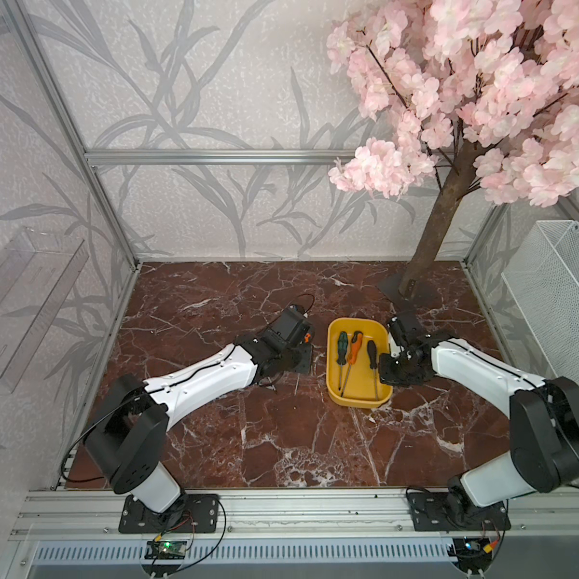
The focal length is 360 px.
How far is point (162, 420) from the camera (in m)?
0.435
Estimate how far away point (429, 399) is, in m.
0.915
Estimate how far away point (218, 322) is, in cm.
107.5
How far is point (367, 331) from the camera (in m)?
1.022
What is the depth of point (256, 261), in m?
1.240
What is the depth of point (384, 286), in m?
1.161
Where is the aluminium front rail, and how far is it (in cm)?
(248, 515), 76.2 cm
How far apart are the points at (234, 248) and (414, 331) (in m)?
0.713
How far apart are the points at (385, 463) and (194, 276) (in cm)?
79.2
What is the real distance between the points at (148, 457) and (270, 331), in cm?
29.5
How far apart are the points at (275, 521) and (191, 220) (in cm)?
86.2
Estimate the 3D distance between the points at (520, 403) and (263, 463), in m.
0.565
